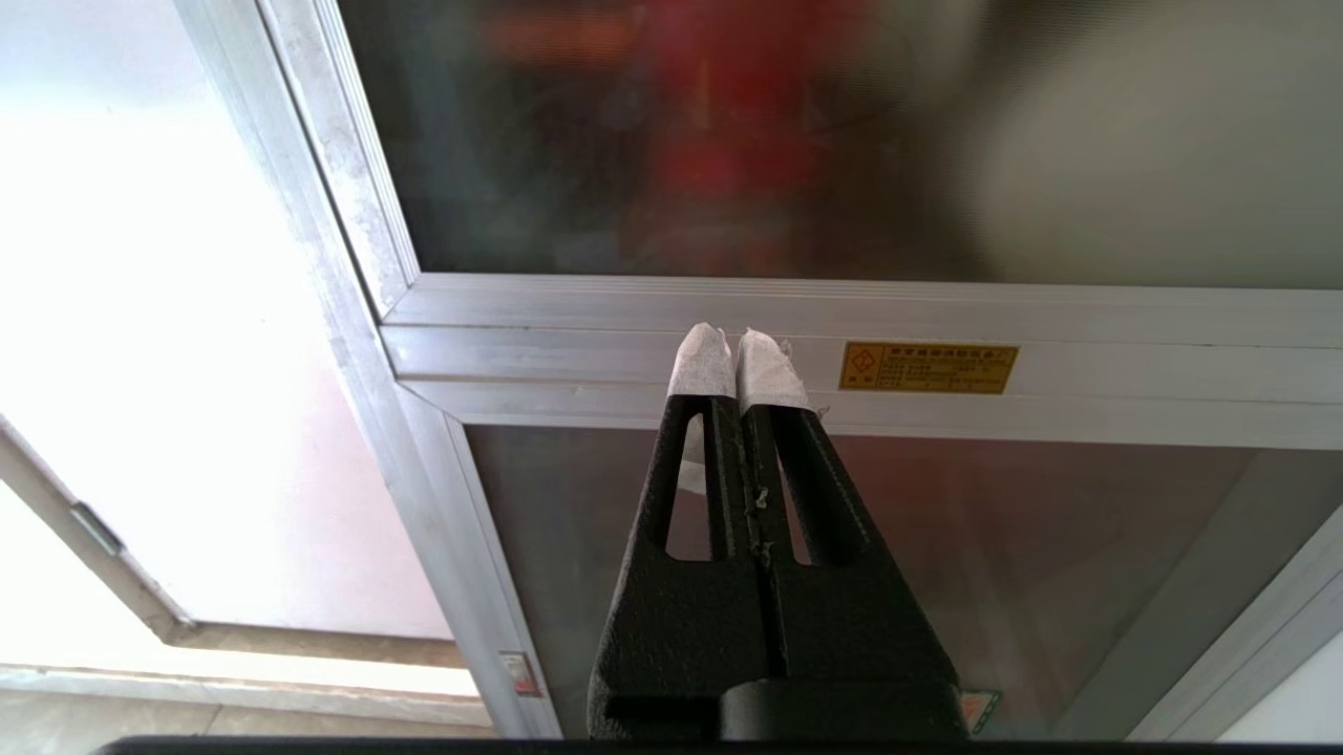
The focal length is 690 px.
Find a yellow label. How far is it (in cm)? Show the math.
Position in the image: (930, 368)
Opposite edges: (843, 364), (1010, 370)
Size in pixels = √((1010 - 843)² + (370 - 364)²) = 167 px
Physical size ≈ 9.0 cm
Depth = focal length × physical size / size in pixels = 690 × 9.0 / 167 = 37.2 cm
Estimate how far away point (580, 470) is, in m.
0.456
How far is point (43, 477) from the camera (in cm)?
88.6
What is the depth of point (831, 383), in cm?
39.0
